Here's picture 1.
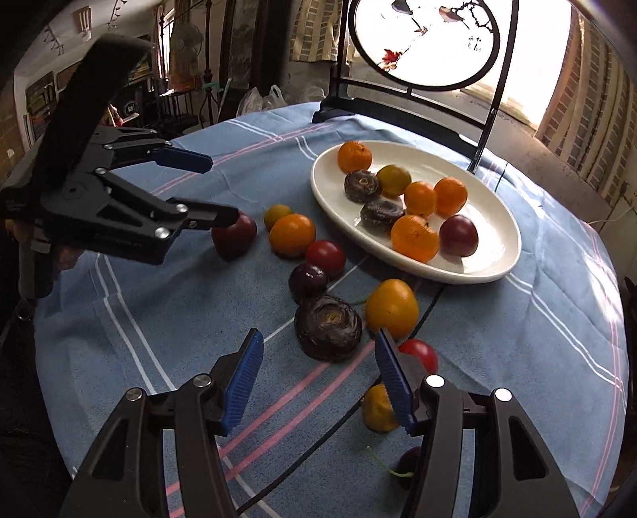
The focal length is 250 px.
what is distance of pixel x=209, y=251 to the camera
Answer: 20.1 cm
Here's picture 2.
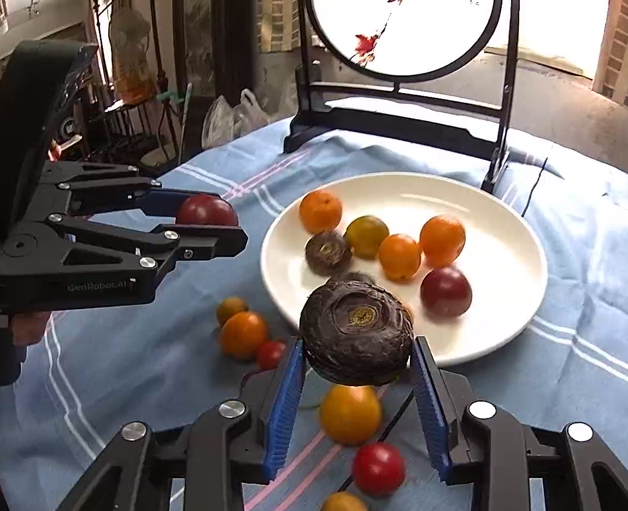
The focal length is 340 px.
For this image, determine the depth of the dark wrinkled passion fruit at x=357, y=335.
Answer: 11.6 cm
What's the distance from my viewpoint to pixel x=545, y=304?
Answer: 24.6 cm
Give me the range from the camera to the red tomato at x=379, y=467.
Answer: 15.1 cm
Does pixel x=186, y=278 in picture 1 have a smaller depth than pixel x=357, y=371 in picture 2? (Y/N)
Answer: N
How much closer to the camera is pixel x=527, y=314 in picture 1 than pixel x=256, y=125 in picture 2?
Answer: 110.0 cm
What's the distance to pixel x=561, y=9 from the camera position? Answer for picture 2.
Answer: 60.1 cm
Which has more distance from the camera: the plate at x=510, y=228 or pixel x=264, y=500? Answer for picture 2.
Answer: the plate at x=510, y=228
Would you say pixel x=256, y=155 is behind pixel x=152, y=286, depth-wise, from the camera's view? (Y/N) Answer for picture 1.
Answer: Y
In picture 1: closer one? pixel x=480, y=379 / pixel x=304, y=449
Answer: pixel x=304, y=449
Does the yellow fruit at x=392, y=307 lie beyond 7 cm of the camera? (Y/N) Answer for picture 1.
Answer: Y
